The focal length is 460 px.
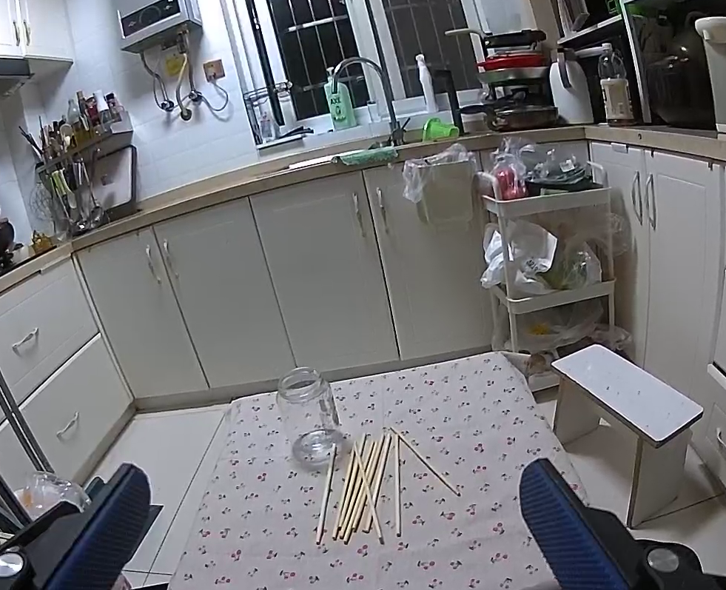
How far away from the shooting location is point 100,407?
1.49 m

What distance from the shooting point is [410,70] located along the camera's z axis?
1.86m

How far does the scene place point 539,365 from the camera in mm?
1331

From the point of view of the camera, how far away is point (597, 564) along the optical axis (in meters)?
0.07

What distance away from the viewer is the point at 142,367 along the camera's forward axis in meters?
1.68

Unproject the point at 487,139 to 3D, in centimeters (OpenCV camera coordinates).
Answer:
(38.0, -47.8, 130.2)

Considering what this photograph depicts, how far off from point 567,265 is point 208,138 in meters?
1.56

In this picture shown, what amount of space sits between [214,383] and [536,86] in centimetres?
165.7

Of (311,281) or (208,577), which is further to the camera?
(311,281)

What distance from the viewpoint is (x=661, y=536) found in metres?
0.74

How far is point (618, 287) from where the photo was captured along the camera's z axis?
4.223 feet

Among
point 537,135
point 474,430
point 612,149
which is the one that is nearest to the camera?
point 474,430

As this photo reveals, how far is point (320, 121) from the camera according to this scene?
194.3 cm

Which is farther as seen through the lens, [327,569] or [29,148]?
[29,148]

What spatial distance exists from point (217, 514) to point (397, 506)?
0.825 ft

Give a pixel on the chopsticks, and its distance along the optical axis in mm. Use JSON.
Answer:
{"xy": [370, 494], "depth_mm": 548}

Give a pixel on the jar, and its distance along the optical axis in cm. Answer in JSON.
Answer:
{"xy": [308, 423], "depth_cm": 63.4}

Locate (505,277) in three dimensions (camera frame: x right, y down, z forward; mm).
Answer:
(399, -55, 1234)

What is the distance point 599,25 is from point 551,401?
1.26m
